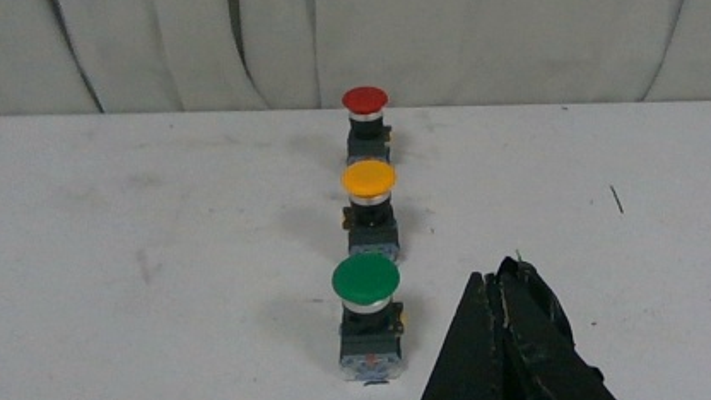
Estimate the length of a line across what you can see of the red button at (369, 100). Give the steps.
Physical span ≈ 3.7 cm
Opposite edges: (342, 100), (387, 100)
Apparent span = 387 − 342 = 45 px
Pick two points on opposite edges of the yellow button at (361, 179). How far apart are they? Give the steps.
Physical span ≈ 3.8 cm
Opposite edges: (342, 179), (395, 179)
Apparent span = 395 − 342 = 53 px
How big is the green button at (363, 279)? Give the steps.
Physical span ≈ 3.8 cm
Opposite edges: (334, 289), (397, 268)
Apparent span = √((397 − 334)² + (289 − 268)²) = 66 px
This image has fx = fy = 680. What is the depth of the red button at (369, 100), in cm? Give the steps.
Distance from the camera = focal length × physical span ÷ apparent span = 680 × 3.7 ÷ 45 = 55.9 cm
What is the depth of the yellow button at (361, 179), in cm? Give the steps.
Distance from the camera = focal length × physical span ÷ apparent span = 680 × 3.8 ÷ 53 = 48.8 cm
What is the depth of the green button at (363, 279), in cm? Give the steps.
Distance from the camera = focal length × physical span ÷ apparent span = 680 × 3.8 ÷ 66 = 39.2 cm
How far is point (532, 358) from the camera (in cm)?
7.8
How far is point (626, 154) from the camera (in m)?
0.63
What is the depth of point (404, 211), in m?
0.57
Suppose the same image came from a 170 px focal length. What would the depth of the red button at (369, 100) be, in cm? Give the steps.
Distance from the camera = focal length × physical span ÷ apparent span = 170 × 3.7 ÷ 45 = 14.0 cm
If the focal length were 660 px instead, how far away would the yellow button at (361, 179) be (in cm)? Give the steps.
Distance from the camera = focal length × physical span ÷ apparent span = 660 × 3.8 ÷ 53 = 47.3 cm
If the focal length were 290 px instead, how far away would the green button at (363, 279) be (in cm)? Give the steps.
Distance from the camera = focal length × physical span ÷ apparent span = 290 × 3.8 ÷ 66 = 16.7 cm
